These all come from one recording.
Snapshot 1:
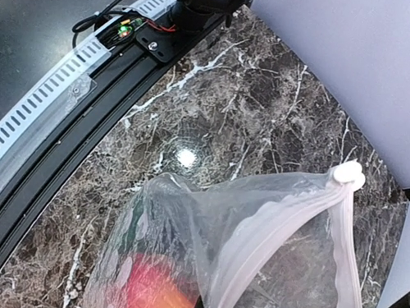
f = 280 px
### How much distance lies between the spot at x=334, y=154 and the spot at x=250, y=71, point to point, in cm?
25.1 cm

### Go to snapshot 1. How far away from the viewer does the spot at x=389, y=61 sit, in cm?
48.1 cm

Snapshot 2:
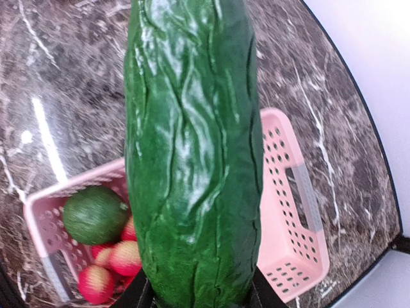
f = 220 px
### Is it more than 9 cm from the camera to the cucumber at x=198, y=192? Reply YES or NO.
NO

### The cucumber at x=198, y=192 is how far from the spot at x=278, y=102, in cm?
29.5 cm

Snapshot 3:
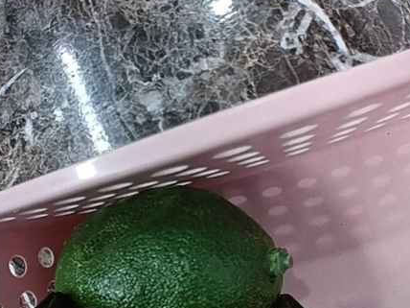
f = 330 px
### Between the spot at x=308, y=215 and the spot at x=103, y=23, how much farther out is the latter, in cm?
3.0 cm

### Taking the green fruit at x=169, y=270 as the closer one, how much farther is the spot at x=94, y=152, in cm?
8.0 cm

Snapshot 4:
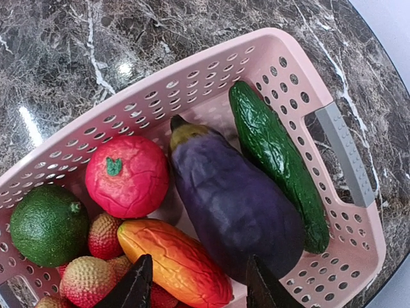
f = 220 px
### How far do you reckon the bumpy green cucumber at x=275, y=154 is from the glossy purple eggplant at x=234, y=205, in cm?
6.0 cm

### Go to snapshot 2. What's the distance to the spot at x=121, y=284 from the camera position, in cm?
18.2 cm

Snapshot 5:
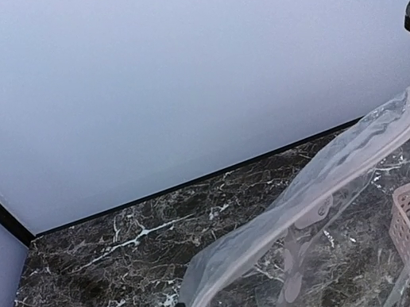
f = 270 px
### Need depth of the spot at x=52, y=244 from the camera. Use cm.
56.1 cm

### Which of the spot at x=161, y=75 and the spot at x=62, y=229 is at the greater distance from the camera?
the spot at x=62, y=229

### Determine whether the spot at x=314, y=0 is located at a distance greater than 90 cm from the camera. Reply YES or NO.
NO

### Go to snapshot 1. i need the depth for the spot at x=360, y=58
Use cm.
52.2 cm

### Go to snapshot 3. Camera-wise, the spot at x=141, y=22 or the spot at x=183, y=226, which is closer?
the spot at x=183, y=226

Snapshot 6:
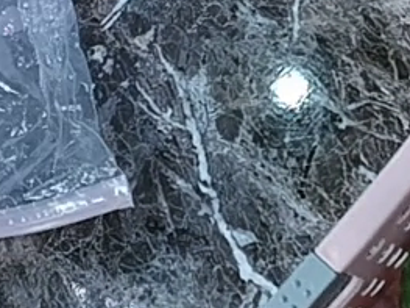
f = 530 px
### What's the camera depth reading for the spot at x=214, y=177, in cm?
27.7 cm

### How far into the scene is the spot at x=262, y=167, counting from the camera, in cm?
26.5 cm

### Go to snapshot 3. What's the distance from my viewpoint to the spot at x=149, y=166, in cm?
6.3 cm

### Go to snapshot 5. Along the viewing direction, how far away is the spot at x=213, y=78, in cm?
47.8 cm

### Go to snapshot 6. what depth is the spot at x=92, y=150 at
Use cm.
31.7 cm

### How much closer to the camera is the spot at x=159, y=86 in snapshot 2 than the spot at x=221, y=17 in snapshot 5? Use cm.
37.0 cm

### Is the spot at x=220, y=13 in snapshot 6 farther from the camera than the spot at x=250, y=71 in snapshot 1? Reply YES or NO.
NO

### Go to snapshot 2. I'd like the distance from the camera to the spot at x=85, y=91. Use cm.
27.4 cm

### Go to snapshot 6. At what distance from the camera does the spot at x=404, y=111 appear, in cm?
23.8 cm

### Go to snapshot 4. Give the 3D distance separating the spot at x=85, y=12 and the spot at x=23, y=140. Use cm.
16.4 cm

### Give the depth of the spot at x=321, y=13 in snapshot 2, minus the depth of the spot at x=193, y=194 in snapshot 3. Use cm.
24.6 cm

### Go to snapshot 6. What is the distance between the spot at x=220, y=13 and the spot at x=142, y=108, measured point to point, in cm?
7.1 cm

